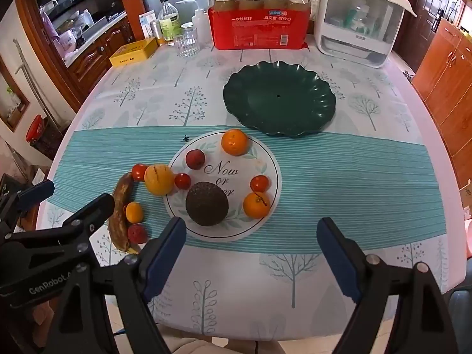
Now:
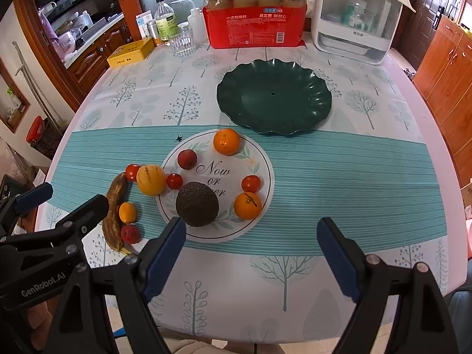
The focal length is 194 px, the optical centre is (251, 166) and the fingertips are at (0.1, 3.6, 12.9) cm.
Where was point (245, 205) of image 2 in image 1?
[254, 204]
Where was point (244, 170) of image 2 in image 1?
[252, 171]
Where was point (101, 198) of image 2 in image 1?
[108, 197]
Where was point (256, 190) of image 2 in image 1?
[265, 190]
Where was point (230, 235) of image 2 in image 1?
[239, 234]
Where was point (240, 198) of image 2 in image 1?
[249, 197]
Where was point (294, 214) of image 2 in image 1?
[301, 213]
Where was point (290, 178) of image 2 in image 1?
[296, 178]
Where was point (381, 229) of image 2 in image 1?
[383, 227]
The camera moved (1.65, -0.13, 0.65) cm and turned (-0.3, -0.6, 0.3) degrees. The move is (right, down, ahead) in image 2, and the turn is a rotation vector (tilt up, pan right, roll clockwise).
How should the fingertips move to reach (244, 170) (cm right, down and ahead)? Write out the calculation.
In image 1: (252, 171)
Lens distortion: small
With the camera's turn undone = (252, 171) rotated by (0.3, 0.6, -0.3) degrees = (254, 170)
Shift in x = 254 − 244 = 10 px
Pixels from centre = 254 − 251 = 3 px
Depth = (focal length × move right − pixels from centre × move ahead) ÷ shift = (194 × 1.65 − 3 × 0.65) ÷ 10 = (320.1 − 1.95) ÷ 10 = 318.15 ÷ 10 = 31.8 cm
Right of the camera = (x − centre x) × depth ÷ focal length = (244 − 251) × 31.8 ÷ 194 = -1.1 cm
Down from the camera = (y − centre y) × depth ÷ focal length = (170 − 166) × 31.8 ÷ 194 = 0.7 cm
From the fingertips = (right, down, depth) − fingertips = (-1.1, 0.7, 31.8) − (0.1, 3.6, 12.9) = (-1.2, -2.9, 18.9) cm
Between the fingers? no
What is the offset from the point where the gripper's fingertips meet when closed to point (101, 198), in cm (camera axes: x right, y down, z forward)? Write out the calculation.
In image 1: (108, 197)
Lens distortion: too large to triangulate
Depth by eye ≈ 11.2 cm
Right of the camera ≈ -11.2 cm
Down from the camera ≈ 2.4 cm
From the fingertips = (right, down, depth) − fingertips = (-11.2, 2.4, 11.2) − (0.1, 3.6, 12.9) = (-11.3, -1.2, -1.7) cm
Between the fingers? no
